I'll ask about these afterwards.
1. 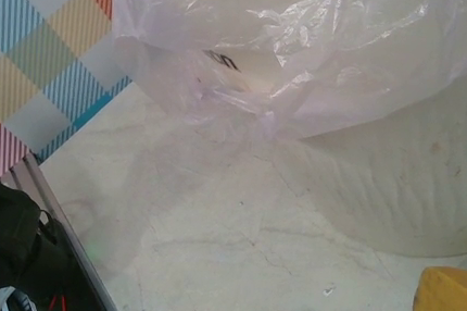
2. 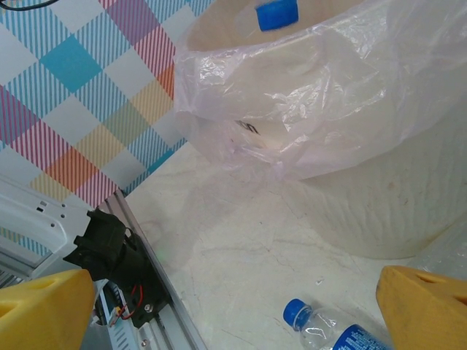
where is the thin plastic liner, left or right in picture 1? Right.
